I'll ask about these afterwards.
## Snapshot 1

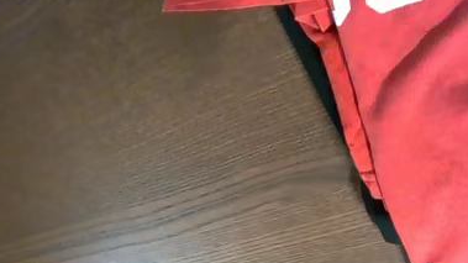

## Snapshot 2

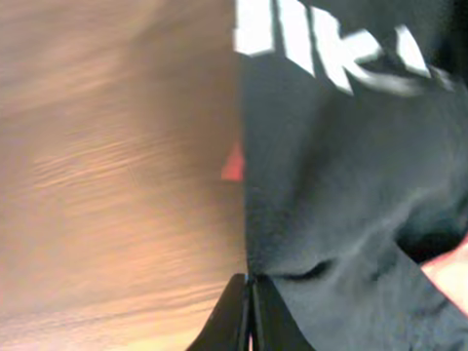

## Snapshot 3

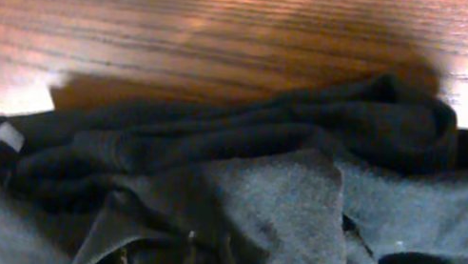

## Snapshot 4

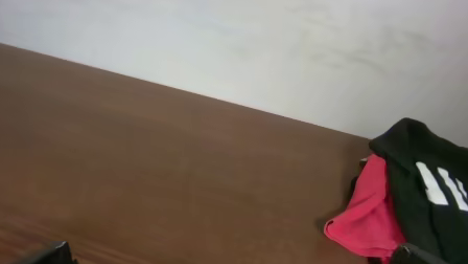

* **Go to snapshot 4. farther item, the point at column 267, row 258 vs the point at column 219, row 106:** the point at column 219, row 106
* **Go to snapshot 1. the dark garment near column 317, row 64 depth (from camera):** 216mm
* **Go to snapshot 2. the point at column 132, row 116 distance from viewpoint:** 359mm
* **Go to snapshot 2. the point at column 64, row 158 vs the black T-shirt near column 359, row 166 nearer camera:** the black T-shirt near column 359, row 166
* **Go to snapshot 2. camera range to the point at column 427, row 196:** 291mm
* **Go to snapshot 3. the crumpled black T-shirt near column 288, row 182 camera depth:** 95mm
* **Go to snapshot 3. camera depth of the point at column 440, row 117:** 113mm
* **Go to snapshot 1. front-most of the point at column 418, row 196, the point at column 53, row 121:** the point at column 418, row 196
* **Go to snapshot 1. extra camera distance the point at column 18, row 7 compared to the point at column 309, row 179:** 38mm
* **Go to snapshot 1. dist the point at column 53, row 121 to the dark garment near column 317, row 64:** 191mm
